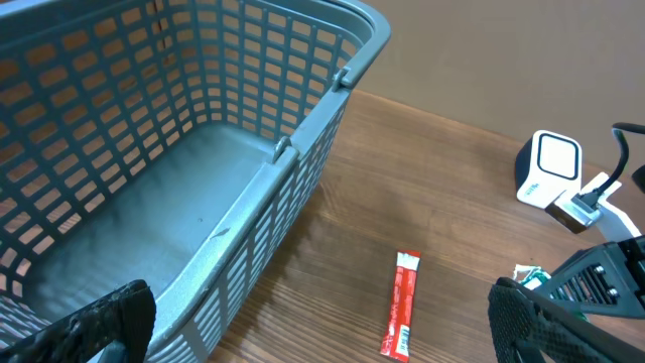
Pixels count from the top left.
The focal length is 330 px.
### What's the z-distance of the point at (624, 277) from the camera?
[A] 44cm
[B] 29cm
[C] 68cm
[B] 29cm

### Based on this photo, what's the distance between the point at (258, 54) and the point at (43, 250)?
[A] 20cm
[B] 66cm
[C] 36cm
[C] 36cm

### Find the depth of the point at (43, 250).
[A] 24cm
[B] 38cm
[C] 100cm
[D] 62cm
[B] 38cm

### Guess how far the point at (415, 69) is from the lens.
[A] 33cm
[B] 8cm
[C] 69cm
[D] 16cm
[C] 69cm

### I want the one farther from the camera, the point at (344, 149) or the point at (106, 56).
[A] the point at (344, 149)
[B] the point at (106, 56)
[A] the point at (344, 149)

### From this vantage point, how far off is the point at (388, 205)?
[A] 39cm
[B] 19cm
[C] 55cm
[D] 27cm
[C] 55cm

